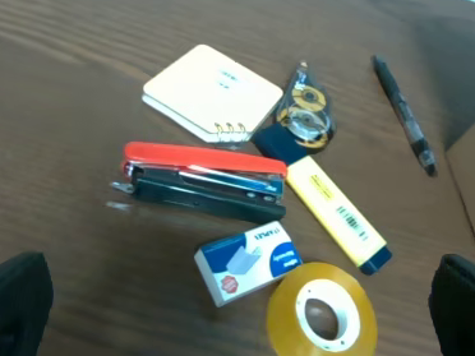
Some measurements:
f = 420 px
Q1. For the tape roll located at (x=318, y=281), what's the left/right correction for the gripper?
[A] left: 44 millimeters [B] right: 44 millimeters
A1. [B]

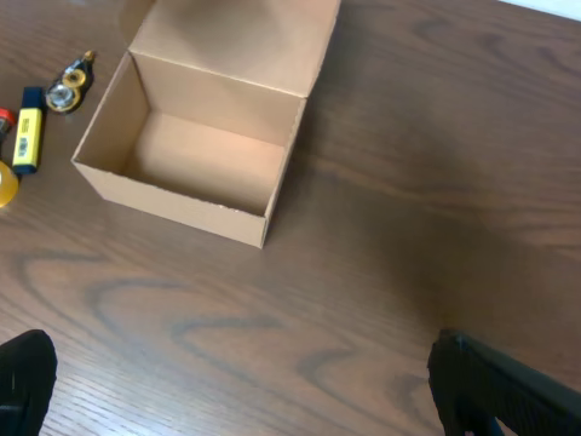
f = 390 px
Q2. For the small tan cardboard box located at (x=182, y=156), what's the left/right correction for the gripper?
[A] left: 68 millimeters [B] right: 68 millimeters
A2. [A]

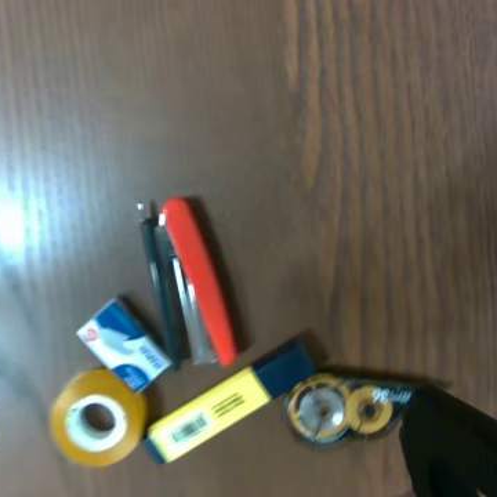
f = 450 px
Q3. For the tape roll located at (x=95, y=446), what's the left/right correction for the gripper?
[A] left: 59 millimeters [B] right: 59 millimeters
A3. [A]

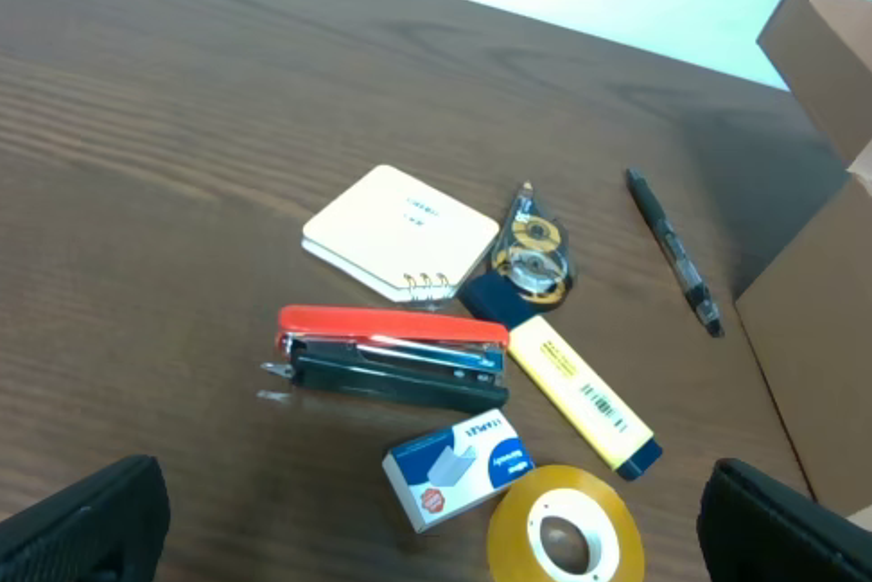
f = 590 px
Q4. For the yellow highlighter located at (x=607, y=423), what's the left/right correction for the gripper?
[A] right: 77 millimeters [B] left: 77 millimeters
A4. [A]

